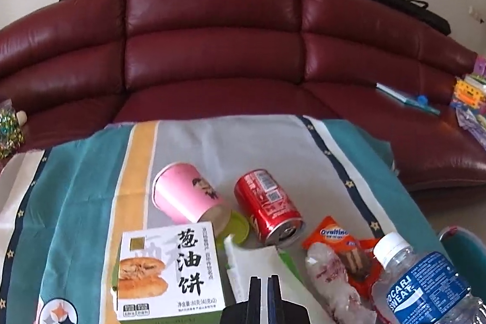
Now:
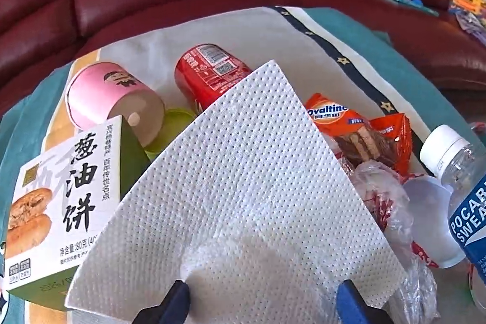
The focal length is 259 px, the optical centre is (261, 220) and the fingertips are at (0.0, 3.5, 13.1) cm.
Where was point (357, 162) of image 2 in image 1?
[348, 270]
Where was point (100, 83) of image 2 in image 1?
[190, 188]
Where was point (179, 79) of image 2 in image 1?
[237, 190]
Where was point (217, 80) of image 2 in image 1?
[269, 206]
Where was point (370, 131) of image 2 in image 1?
[359, 251]
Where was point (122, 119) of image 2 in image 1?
[212, 224]
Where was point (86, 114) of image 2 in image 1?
[176, 207]
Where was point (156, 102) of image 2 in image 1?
[227, 210]
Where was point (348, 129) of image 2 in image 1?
[346, 248]
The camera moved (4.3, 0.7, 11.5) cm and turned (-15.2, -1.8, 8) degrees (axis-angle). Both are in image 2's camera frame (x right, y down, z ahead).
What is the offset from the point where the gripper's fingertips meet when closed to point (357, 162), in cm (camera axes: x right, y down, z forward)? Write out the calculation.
Match in image 1: (348, 270)
Lens distortion: too large to triangulate
Depth ≈ 16.9 cm
Right of the camera ≈ 6.8 cm
Down from the camera ≈ -4.1 cm
Offset = (right, down, depth) − fingertips = (6.8, -4.1, 16.9) − (0.0, 3.5, 13.1) = (6.8, -7.6, 3.8) cm
Between the fingers? no
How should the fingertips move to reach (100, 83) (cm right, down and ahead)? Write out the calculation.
Match in image 1: (190, 188)
Lens distortion: too large to triangulate
Depth ≈ 15.1 cm
Right of the camera ≈ -12.5 cm
Down from the camera ≈ -10.6 cm
Offset = (right, down, depth) − fingertips = (-12.5, -10.6, 15.1) − (0.0, 3.5, 13.1) = (-12.5, -14.1, 2.0) cm
Between the fingers? no
